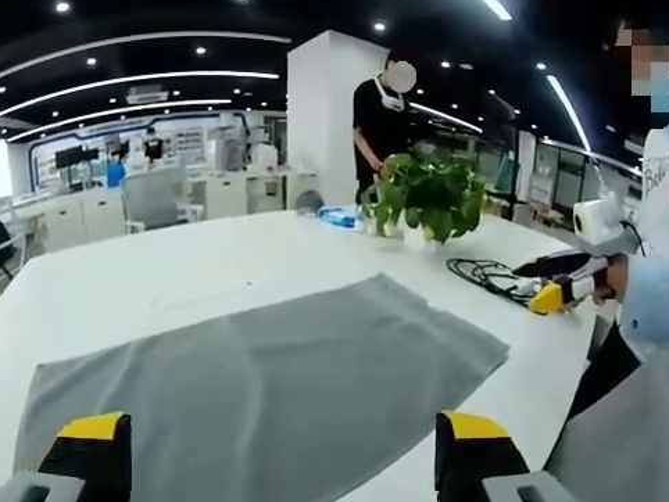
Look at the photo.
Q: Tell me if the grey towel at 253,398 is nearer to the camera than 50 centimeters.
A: yep
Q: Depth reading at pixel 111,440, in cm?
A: 6.1 centimeters
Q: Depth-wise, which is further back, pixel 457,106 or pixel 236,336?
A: pixel 457,106
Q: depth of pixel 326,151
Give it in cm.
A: 326.9 centimeters
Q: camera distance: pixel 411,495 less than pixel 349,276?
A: yep
